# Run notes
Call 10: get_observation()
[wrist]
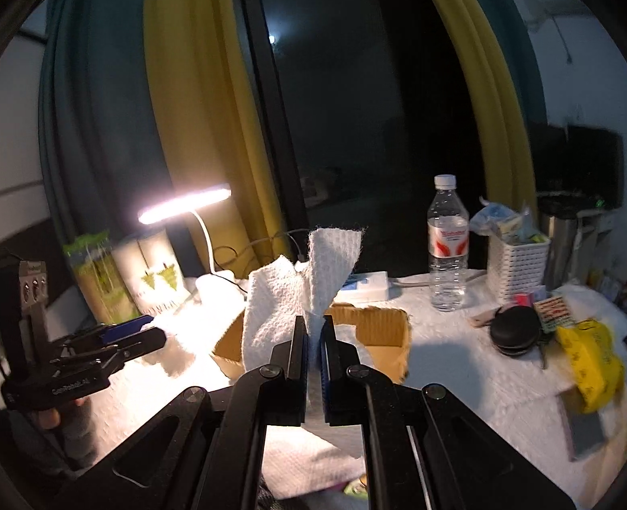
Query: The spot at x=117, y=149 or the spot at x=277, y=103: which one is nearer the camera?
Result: Looks like the spot at x=117, y=149.
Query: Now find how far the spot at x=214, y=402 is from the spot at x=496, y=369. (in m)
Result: They're about 0.341 m apart.
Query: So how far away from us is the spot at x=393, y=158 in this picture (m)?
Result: It's roughly 0.795 m from the lens.
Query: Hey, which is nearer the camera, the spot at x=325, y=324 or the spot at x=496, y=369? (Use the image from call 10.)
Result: Looks like the spot at x=325, y=324.
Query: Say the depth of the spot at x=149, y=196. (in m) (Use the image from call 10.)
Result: I'd say 0.606 m.
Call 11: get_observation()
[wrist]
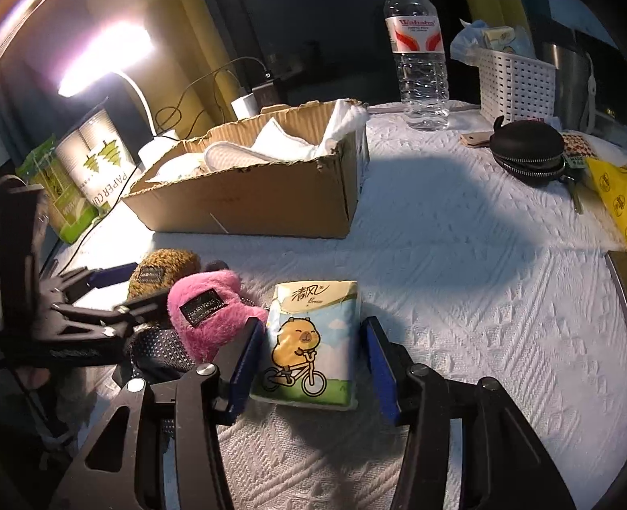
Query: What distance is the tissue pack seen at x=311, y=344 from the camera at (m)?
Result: 0.103 m or so.
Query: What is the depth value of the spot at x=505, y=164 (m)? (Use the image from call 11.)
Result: About 0.166 m from the camera.
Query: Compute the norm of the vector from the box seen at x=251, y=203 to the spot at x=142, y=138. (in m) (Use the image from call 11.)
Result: I'd say 0.632 m.
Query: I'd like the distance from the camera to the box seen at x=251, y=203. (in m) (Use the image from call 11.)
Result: Its depth is about 0.167 m.
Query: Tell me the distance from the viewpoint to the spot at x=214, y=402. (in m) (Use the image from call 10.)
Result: Roughly 0.067 m from the viewpoint.
